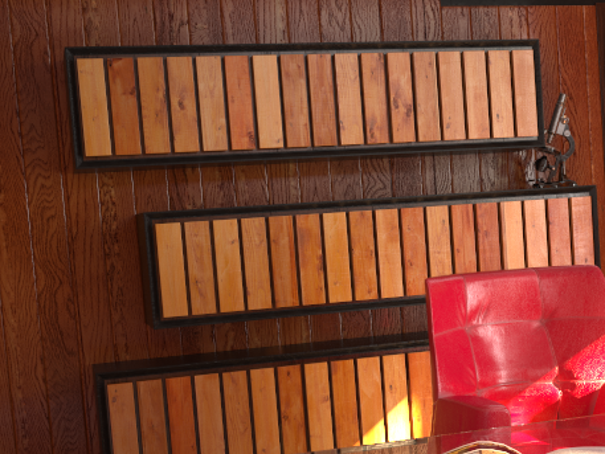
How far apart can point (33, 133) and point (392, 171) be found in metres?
1.28

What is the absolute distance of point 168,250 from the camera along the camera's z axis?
3973 mm

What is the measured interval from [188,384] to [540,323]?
48.6 inches

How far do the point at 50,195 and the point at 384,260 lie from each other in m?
1.17

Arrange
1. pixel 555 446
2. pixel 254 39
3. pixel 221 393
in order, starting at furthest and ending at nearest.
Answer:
pixel 254 39 → pixel 221 393 → pixel 555 446

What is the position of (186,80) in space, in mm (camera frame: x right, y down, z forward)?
(-377, -479, 3993)

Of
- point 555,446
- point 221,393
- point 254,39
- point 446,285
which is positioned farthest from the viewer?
point 254,39

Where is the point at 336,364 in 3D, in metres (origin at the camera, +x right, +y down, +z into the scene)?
(0.12, 0.48, 4.09)

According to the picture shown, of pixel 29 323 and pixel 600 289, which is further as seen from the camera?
pixel 29 323

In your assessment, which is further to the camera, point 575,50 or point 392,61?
point 575,50

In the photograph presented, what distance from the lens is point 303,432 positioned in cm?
406

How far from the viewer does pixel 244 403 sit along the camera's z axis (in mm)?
4017

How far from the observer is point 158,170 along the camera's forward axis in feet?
14.1

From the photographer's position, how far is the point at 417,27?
4.49m

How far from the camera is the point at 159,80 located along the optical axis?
13.0 ft

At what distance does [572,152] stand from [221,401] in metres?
1.60

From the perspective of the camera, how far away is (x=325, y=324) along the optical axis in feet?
14.5

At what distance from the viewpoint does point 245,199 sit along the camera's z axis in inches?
171

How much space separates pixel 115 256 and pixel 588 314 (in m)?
1.74

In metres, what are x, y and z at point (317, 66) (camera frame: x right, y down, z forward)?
(0.05, -0.54, 4.08)

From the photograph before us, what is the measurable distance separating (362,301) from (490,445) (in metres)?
1.92

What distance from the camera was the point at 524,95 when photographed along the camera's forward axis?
4.24m
